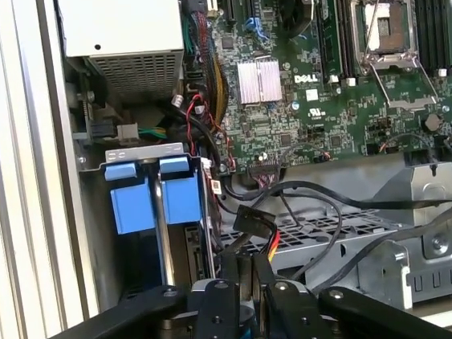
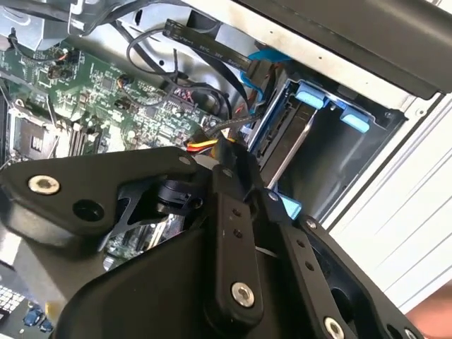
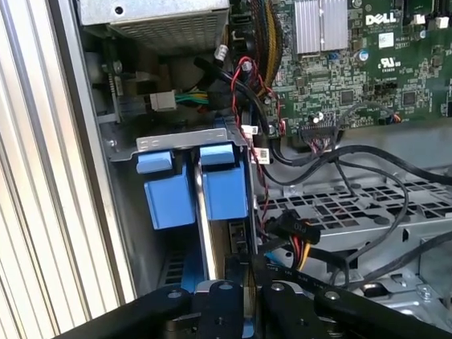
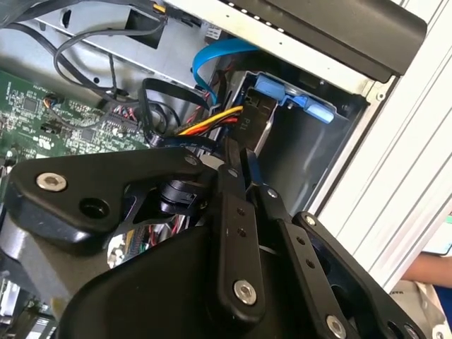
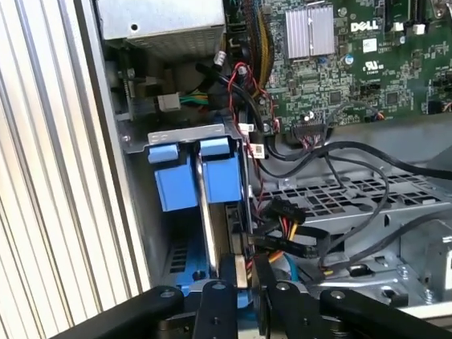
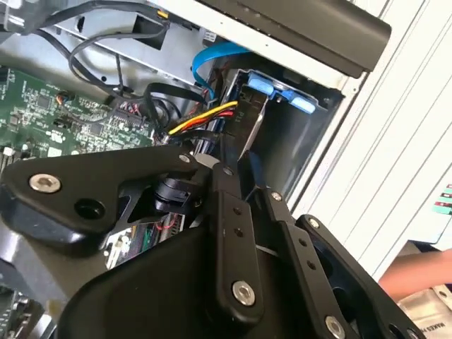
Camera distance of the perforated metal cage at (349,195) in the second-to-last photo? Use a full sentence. From the lens, the perforated metal cage at (349,195) in the second-to-last photo is about 304 mm away.
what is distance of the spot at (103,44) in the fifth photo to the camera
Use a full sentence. The scene depth at the spot at (103,44) in the fifth photo is 165 mm.
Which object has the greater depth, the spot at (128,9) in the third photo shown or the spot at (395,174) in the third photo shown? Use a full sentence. Between the spot at (128,9) in the third photo shown and the spot at (395,174) in the third photo shown, the object deeper in the scene is the spot at (395,174) in the third photo shown.
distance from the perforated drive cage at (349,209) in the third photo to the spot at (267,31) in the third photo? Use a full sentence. The actual distance between the perforated drive cage at (349,209) in the third photo and the spot at (267,31) in the third photo is close to 161 mm.
